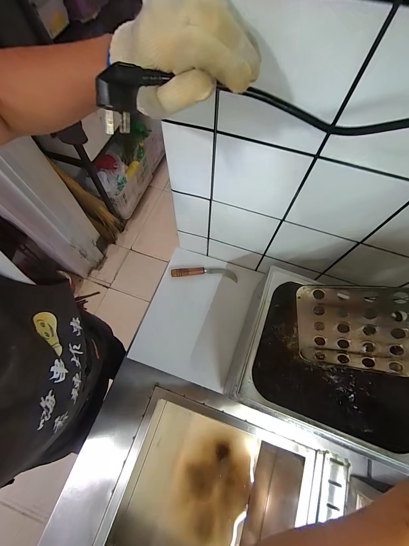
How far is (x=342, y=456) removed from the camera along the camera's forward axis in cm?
56.8

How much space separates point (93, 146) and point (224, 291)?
165.6cm

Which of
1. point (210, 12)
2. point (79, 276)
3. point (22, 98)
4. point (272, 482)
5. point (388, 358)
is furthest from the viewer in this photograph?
point (79, 276)

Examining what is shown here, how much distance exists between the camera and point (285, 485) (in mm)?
712

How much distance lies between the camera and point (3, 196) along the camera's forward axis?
112.5 centimetres

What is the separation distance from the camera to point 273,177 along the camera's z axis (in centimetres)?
40.8

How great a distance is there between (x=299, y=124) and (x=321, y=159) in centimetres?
7.0

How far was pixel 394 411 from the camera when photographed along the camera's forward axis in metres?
0.534

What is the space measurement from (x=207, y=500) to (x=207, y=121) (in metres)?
0.967

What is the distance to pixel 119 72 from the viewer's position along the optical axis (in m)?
0.207

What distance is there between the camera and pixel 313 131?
30.8 cm

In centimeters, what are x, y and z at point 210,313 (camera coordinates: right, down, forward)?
(1.8, 13.6, 78.4)

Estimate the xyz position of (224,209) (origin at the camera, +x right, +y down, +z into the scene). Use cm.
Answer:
(4.3, -14.1, 52.0)

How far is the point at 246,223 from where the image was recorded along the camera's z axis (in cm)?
53.3

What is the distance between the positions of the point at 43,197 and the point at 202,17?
1.401 m

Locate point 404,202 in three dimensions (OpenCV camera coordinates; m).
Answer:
(0.309, -0.108, 0.364)

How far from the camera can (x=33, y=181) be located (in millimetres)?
1184

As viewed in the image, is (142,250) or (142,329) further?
(142,250)

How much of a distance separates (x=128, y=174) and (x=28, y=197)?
3.208ft

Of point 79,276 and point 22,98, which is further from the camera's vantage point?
point 79,276

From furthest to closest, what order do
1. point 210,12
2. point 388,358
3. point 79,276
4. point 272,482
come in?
point 79,276 > point 272,482 > point 388,358 > point 210,12

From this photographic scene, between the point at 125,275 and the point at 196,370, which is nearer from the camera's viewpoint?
the point at 196,370

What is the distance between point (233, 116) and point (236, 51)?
0.124 meters
